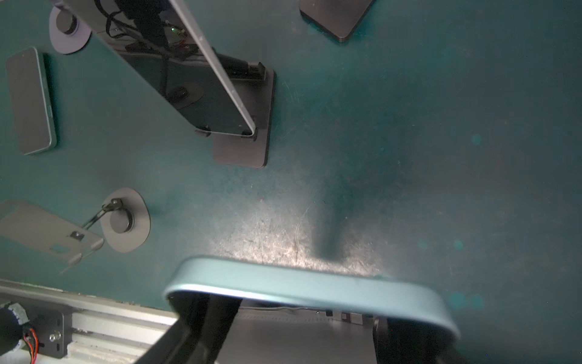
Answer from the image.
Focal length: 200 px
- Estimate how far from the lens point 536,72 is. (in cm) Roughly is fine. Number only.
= 20
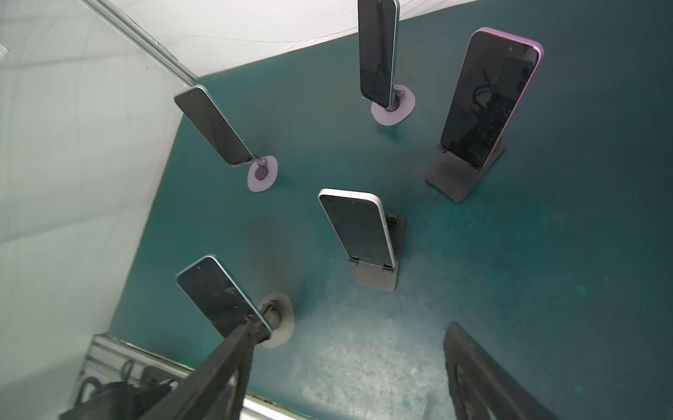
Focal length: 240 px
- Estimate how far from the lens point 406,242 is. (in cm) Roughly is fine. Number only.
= 38
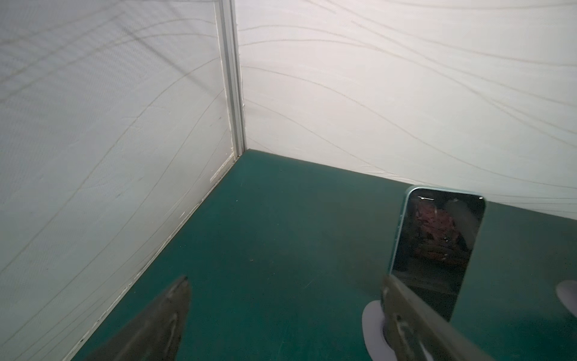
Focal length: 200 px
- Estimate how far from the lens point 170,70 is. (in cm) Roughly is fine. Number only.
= 35
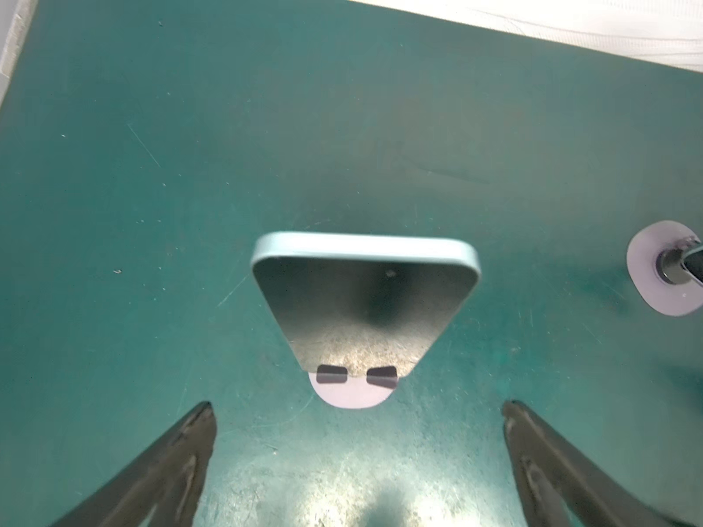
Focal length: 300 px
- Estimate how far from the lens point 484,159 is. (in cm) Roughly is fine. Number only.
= 29
